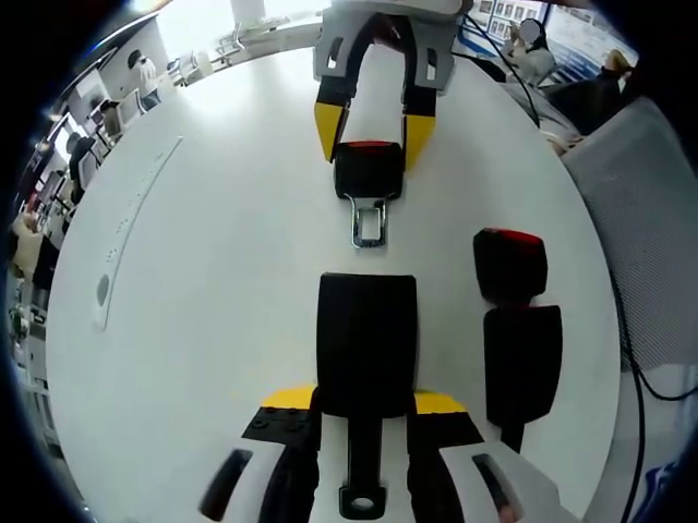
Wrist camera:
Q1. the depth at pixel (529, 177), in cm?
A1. 18.3

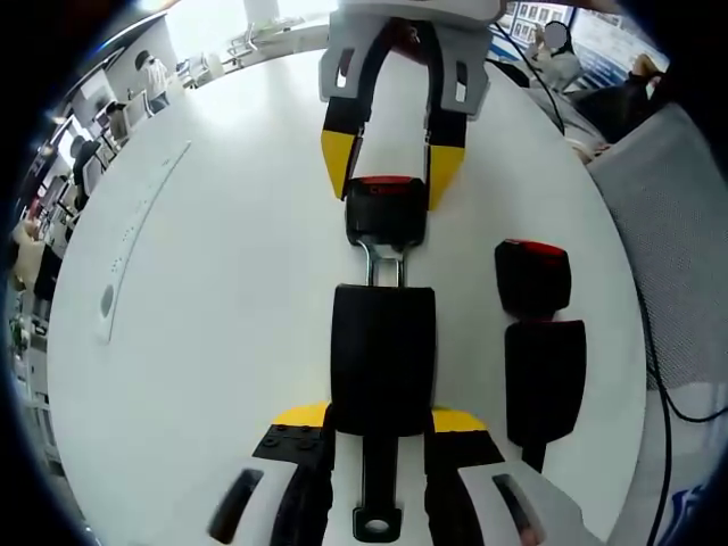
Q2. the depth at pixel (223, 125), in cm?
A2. 22.9

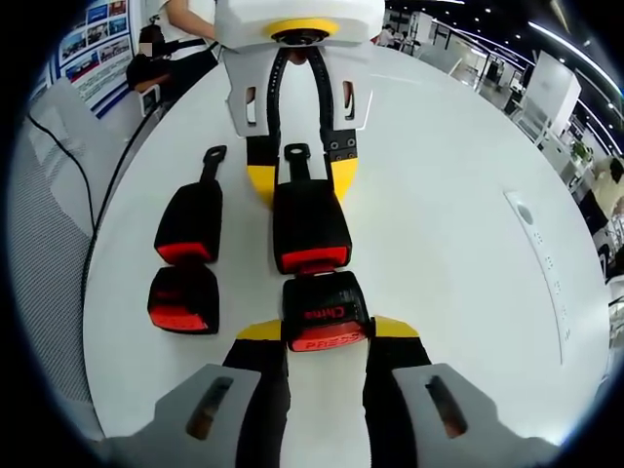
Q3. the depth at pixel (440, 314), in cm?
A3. 13.7

